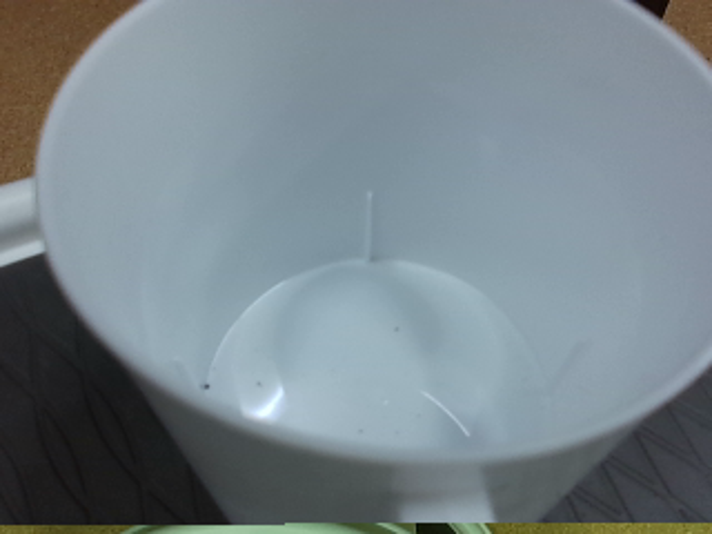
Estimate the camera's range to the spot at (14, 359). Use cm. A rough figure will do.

14cm

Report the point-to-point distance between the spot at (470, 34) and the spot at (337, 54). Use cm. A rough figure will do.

2cm

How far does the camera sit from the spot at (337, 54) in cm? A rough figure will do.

10cm

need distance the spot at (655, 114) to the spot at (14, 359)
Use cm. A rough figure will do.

13cm

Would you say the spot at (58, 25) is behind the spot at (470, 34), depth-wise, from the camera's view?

Yep

